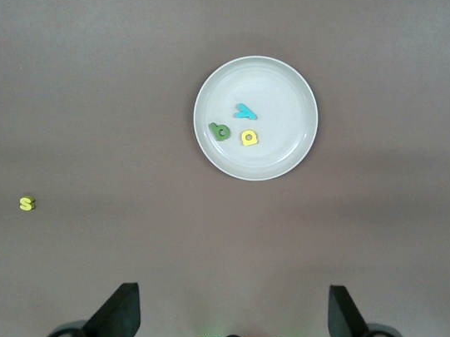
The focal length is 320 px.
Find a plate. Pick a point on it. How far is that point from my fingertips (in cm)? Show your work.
Where the fingertips would meet: pixel (237, 292), depth ≈ 16.4 cm
Plate: pixel (254, 113), depth ≈ 52.8 cm
Ahead = object depth − fingertip depth = 52.8 − 16.4 = 36.4 cm
Right of the fingertips ≈ 0.5 cm
Down from the fingertips ≈ -16.1 cm
Distance = √(ahead² + right² + down²) = √(36.4² + 0.5² + (-16.1)²) = 39.8 cm
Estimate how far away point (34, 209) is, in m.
0.579
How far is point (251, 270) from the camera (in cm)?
62.2
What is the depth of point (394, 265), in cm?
62.0
